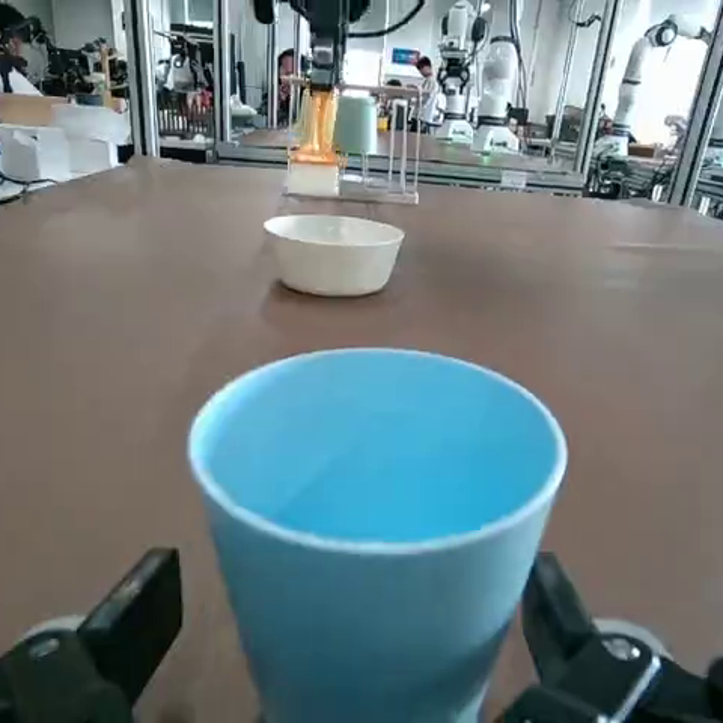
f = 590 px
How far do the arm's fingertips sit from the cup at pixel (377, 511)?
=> 1.4 cm.
